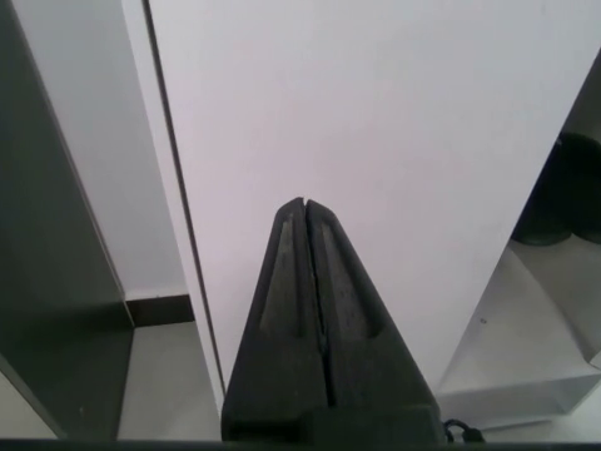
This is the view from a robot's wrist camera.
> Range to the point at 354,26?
~9 inches
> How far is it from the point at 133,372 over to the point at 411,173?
~24 inches
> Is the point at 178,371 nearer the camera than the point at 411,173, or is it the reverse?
the point at 411,173
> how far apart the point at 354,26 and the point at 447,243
~8 inches
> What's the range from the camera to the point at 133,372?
~27 inches
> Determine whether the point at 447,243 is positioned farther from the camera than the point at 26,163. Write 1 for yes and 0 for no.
0
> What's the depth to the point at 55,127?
~20 inches
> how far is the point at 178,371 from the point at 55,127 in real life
~17 inches
